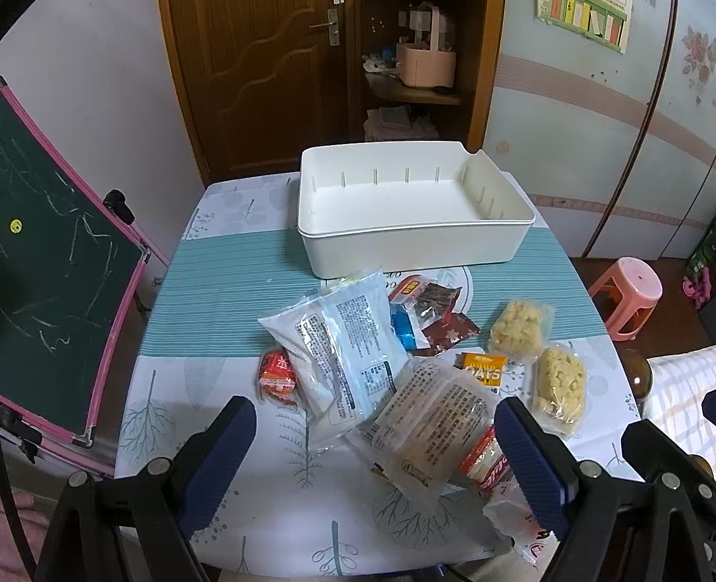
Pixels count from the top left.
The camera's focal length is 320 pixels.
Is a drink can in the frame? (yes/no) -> No.
